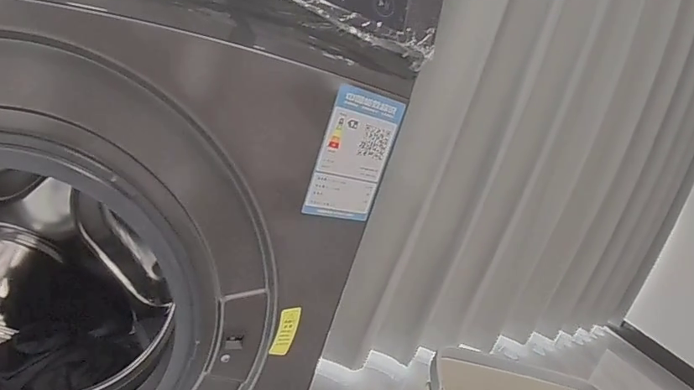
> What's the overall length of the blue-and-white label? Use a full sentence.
Lengthwise, the blue-and-white label comes in at around 11.0 centimetres.
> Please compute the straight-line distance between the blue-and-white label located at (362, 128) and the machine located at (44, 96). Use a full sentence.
The actual distance between the blue-and-white label located at (362, 128) and the machine located at (44, 96) is close to 23.7 centimetres.
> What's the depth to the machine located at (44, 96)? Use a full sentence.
The z-distance from the camera to the machine located at (44, 96) is 23.9 centimetres.
